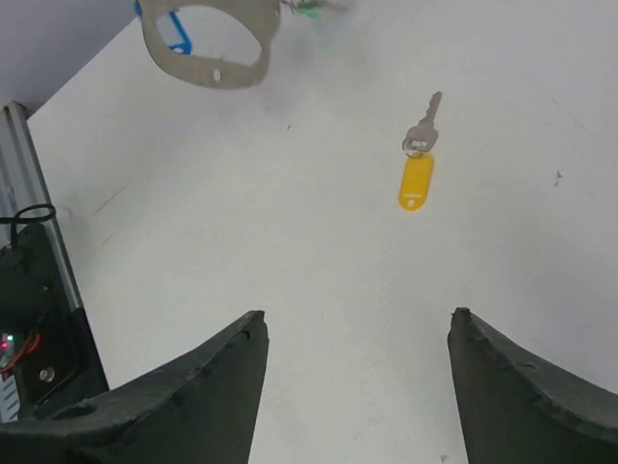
Question: Suppose the gripper grabbed at its current spot and missed the silver key at (421, 134); from the camera's view, was the silver key at (421, 134) to the right or left of the miss?
Answer: right

Question: Which vertical line of a 3x3 composition grid lies closer to the yellow-orange key at (418, 170): left or right?
Answer: right

Question: Should someone behind the camera, looking the same way, grab the yellow-orange key at (418, 170) with their right or left hand to avoid reaching across their body?
Answer: right

